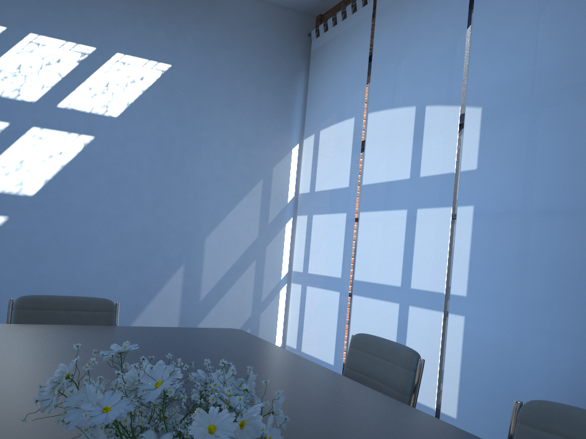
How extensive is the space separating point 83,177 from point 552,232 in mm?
4134

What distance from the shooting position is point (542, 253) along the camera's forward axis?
321cm

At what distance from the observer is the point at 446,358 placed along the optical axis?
3810mm

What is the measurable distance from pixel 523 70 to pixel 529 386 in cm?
194

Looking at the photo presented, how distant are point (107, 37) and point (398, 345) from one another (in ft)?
14.9

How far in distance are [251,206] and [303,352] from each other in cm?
168

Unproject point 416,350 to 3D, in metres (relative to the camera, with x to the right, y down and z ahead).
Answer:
(0.93, 0.99, 4.10)

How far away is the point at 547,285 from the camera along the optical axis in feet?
10.3

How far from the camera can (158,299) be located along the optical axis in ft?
18.3

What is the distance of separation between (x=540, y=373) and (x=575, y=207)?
0.96 metres

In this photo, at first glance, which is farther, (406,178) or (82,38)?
(82,38)

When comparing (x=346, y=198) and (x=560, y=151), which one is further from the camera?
(x=346, y=198)

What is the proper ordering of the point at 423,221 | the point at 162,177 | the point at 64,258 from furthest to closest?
the point at 162,177 > the point at 64,258 > the point at 423,221

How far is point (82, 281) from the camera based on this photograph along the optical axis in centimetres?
526

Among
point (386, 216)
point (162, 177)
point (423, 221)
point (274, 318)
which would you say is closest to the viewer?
point (423, 221)

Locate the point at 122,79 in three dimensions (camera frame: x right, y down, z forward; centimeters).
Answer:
(-168, -138, 548)

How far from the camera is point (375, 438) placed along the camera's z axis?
1349mm

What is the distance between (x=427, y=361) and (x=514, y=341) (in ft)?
2.68

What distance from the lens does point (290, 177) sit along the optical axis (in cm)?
626

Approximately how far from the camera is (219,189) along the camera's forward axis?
5893mm

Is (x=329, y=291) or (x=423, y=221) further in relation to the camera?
(x=329, y=291)

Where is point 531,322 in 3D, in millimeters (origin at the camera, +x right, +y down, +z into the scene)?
(1406, 609, 3220)

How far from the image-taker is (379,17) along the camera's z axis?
5.09 meters
